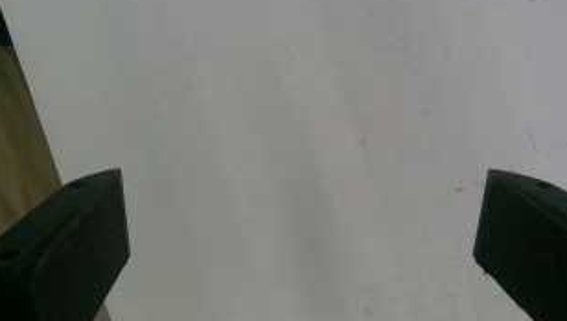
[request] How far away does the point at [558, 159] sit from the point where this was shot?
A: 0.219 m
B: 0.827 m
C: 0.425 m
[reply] A
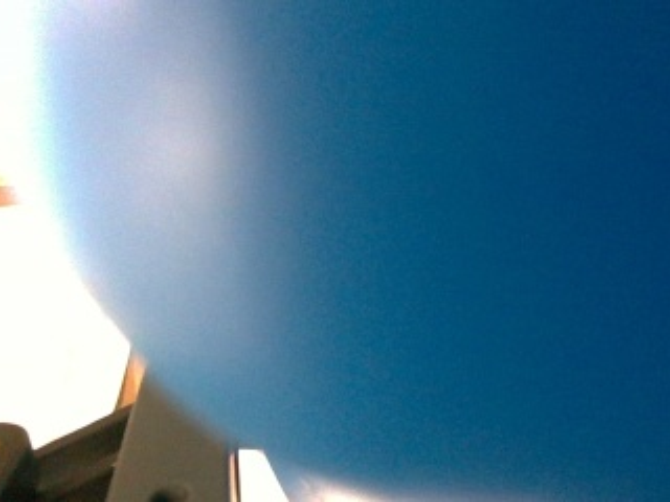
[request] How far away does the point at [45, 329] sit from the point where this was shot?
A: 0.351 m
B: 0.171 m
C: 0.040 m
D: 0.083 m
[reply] A
